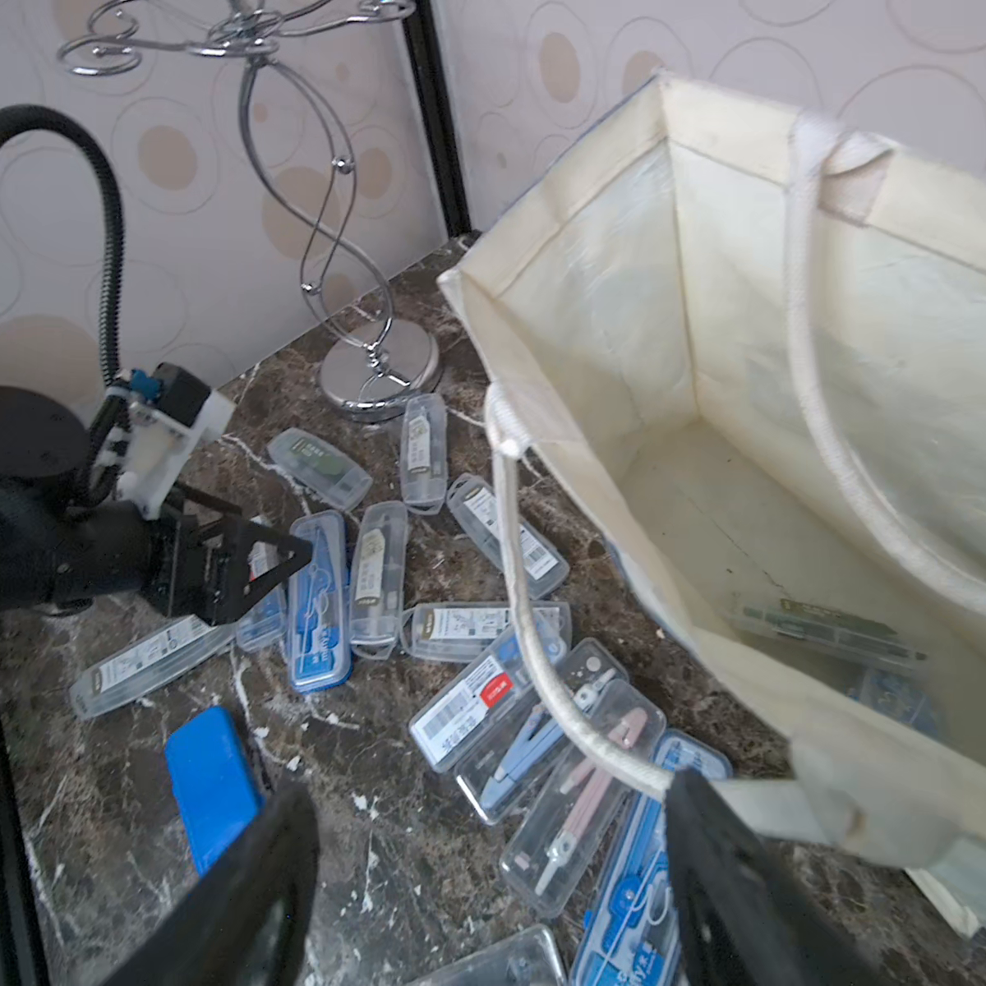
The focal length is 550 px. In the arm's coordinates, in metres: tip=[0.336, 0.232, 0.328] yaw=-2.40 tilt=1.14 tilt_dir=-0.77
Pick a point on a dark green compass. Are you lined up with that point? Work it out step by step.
Dark green compass: at (819, 628)
Where the gripper would land if it went straight down: (554, 915)
Error right in the picture ≈ 0.195 m
Error up in the picture ≈ 0.152 m
Picture right, in the arm's axes = (cos(yaw), sin(yaw)) = (cos(-2.40), sin(-2.40)) = (-0.737, -0.675)
Picture up, in the arm's axes = (-sin(yaw), cos(yaw)) = (0.675, -0.737)
Move = error right × picture right + error up × picture up = 0.195 × (-0.737, -0.675) + 0.152 × (0.675, -0.737) = (-0.041, -0.244) m
Target = tip + move = (0.336, 0.232) + (-0.041, -0.244) = (0.295, -0.012) m
Length of the move = √((-0.041)² + (-0.244)²) = 0.247 m
Lined up (within 0.02 m)? 0.247 ≥ 0.02, so no
